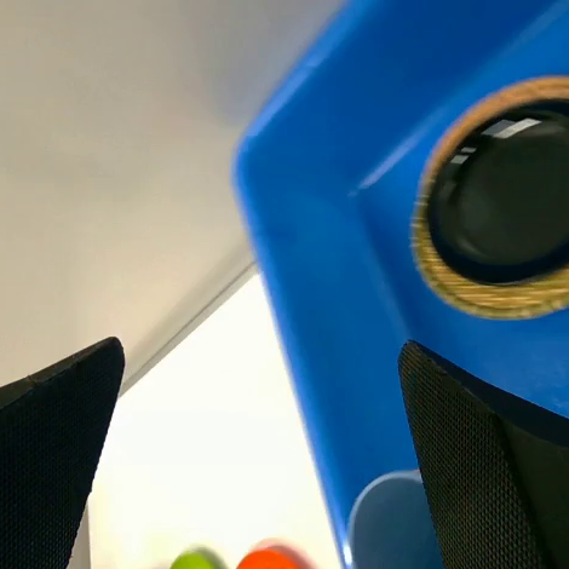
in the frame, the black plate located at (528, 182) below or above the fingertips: above
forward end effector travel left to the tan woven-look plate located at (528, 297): 5.2 inches
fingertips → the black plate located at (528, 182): 11.9 inches
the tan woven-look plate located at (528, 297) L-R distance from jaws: right: 7.2 inches
